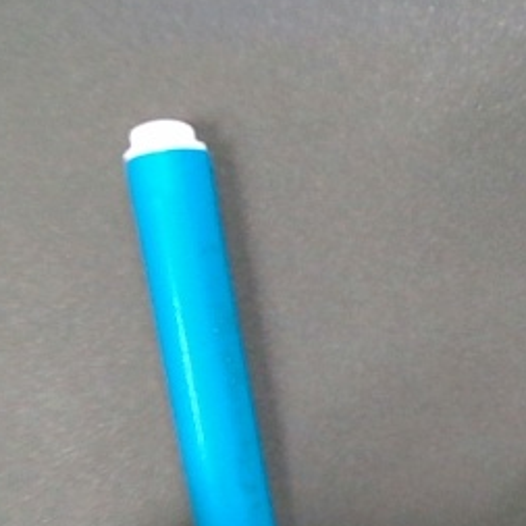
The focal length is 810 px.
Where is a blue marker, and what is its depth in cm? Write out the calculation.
Position in the image: (169, 167)
Edge pixels: (185, 475), (263, 461)
Span in the image = sqrt((263 - 185)^2 + (475 - 461)^2) = 79 px
Real span ≈ 1.5 cm
Depth = focal length * real span / span in the image = 810 * 1.5 / 79 = 15.4 cm
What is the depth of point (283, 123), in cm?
15.6
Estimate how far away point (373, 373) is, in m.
0.159
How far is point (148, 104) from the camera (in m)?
0.158
